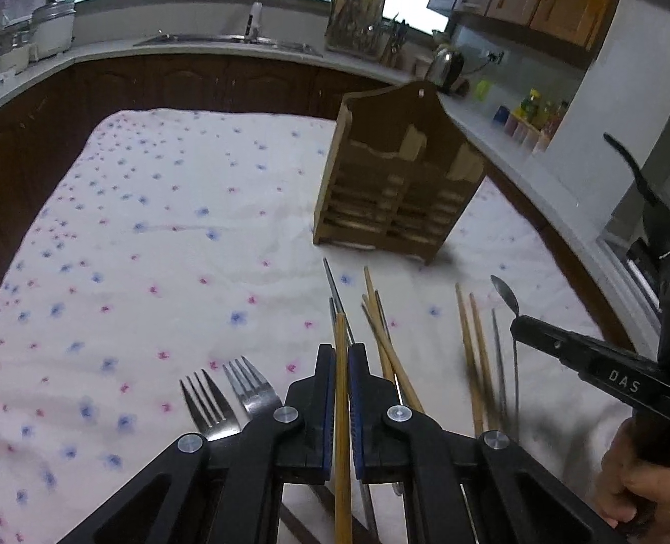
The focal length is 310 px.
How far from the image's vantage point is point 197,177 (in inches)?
15.78

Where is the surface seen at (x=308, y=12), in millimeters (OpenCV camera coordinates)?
(-159, -1511, 1385)

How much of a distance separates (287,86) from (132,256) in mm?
1180

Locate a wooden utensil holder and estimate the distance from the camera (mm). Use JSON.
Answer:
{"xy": [399, 170], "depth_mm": 304}

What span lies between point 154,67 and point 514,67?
1.79 m

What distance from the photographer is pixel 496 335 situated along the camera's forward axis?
36.7cm

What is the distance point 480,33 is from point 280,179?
1.96 metres

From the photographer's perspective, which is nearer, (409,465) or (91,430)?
(409,465)

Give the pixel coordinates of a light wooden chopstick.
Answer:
(341, 413)

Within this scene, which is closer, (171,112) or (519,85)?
(171,112)

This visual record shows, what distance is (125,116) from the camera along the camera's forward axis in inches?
18.61

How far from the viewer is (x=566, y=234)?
594 millimetres

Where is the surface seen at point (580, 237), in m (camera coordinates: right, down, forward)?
(0.578, -0.081, 0.581)

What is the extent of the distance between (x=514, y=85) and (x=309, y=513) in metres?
1.90

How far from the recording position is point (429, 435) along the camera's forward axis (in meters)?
0.07

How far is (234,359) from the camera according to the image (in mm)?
263

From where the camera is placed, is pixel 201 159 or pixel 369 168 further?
pixel 201 159

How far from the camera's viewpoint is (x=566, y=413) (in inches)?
11.45

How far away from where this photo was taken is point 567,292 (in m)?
0.50

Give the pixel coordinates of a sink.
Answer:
(231, 40)
